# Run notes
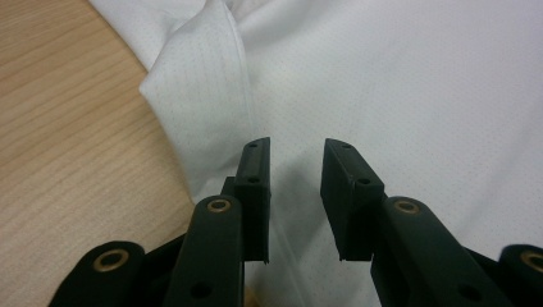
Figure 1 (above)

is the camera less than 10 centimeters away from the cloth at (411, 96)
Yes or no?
no

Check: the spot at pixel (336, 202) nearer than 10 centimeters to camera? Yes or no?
yes

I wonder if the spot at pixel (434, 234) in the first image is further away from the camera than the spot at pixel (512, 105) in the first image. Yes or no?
no

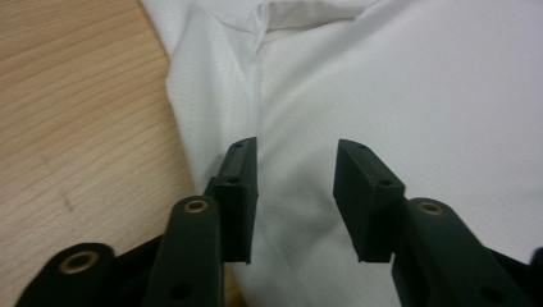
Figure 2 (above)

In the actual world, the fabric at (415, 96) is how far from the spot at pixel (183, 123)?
roughly 12.0 centimeters

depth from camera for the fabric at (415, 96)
roughly 14.8 centimeters

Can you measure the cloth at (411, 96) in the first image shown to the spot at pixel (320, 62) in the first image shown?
roughly 5.0 centimeters

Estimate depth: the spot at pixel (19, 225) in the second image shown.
roughly 9.4 centimeters

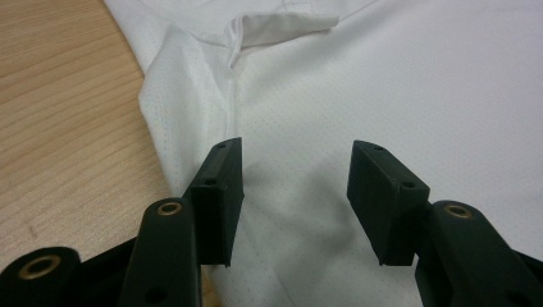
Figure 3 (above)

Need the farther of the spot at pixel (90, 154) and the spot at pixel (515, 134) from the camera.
the spot at pixel (515, 134)

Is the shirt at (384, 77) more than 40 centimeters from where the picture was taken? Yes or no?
no

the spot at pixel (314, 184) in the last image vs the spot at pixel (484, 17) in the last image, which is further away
the spot at pixel (484, 17) in the last image

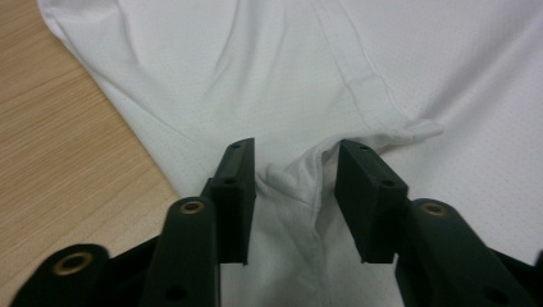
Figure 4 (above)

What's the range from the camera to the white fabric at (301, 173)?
roughly 10.0 centimeters

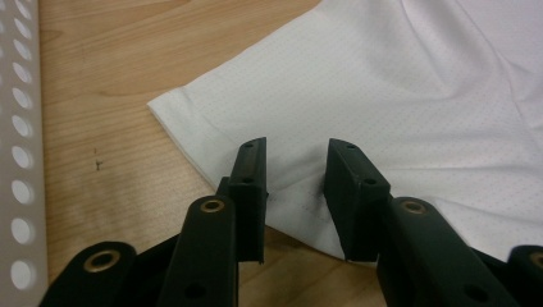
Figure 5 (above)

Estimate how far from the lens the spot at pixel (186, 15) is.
roughly 15.6 centimeters

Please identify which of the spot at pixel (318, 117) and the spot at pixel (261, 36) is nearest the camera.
the spot at pixel (318, 117)

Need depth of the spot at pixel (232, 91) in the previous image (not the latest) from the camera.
roughly 14.3 centimeters

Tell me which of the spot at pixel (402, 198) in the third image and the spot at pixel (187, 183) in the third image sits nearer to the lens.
the spot at pixel (402, 198) in the third image

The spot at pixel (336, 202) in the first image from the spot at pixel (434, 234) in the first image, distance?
roughly 2.9 centimeters

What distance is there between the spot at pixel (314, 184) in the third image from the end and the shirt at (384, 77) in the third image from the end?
roughly 8.1 centimeters

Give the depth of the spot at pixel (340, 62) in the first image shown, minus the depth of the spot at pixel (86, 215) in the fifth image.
3.5 centimeters

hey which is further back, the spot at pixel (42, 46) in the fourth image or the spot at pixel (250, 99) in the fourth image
the spot at pixel (42, 46) in the fourth image

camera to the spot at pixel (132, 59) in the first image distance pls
roughly 13.3 centimeters

